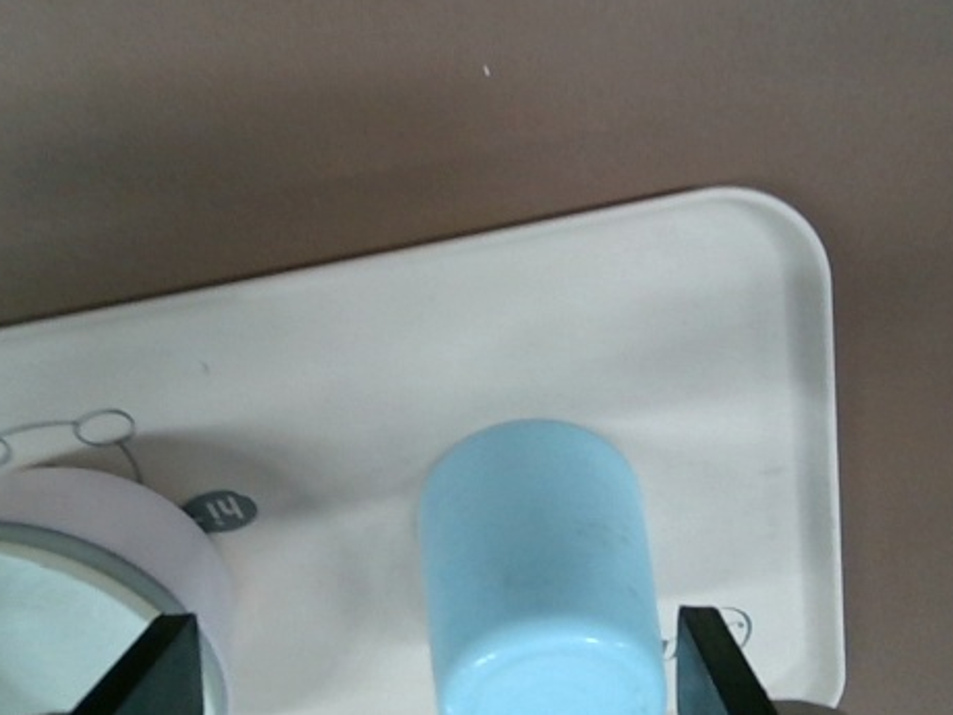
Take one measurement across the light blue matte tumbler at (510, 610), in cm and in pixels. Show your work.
Real size ≈ 6.0 cm
Edges: (428, 620), (653, 594)
Size in pixels = √((653 − 428)² + (620 − 594)²) = 226 px
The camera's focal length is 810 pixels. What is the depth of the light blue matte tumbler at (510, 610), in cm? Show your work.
Distance from the camera = focal length × real size / size in pixels = 810 × 6.0 / 226 = 21.5 cm
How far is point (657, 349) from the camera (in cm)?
24.9
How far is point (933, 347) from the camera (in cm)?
25.4
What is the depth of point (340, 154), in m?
0.224
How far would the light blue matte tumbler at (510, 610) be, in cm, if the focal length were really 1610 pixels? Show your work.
Distance from the camera = focal length × real size / size in pixels = 1610 × 6.0 / 226 = 42.7 cm
